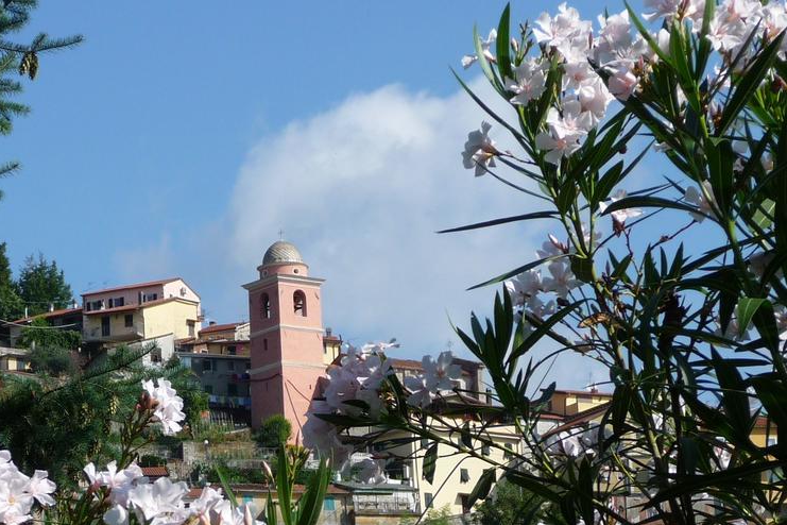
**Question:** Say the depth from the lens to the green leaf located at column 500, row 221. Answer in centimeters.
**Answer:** It's 178.7 centimeters away.

